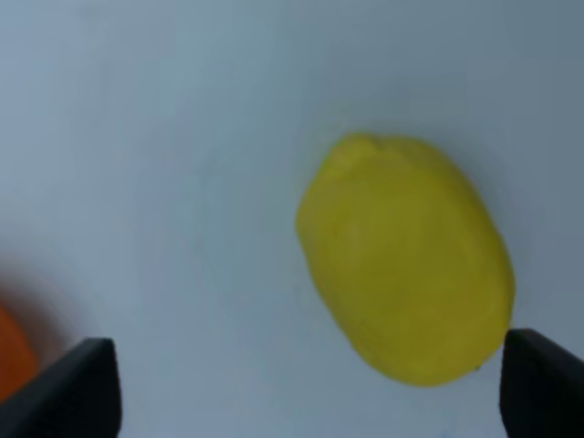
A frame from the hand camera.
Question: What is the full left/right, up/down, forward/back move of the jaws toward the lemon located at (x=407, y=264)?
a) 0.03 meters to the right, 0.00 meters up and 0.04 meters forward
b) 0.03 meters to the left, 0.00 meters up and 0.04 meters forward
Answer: a

